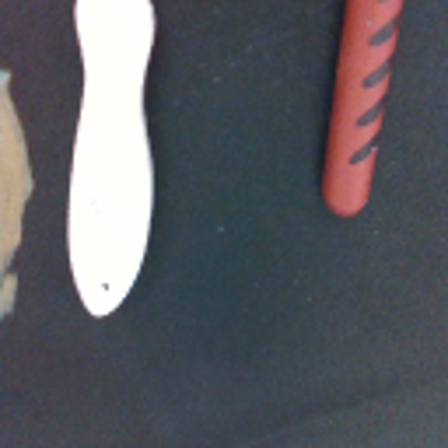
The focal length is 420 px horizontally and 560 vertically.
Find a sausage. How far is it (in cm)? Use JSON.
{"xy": [362, 106], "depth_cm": 18.1}
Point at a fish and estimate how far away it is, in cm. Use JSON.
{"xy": [113, 148], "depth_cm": 18.4}
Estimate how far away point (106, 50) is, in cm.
17.1
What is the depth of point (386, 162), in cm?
20.0
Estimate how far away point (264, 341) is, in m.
0.239
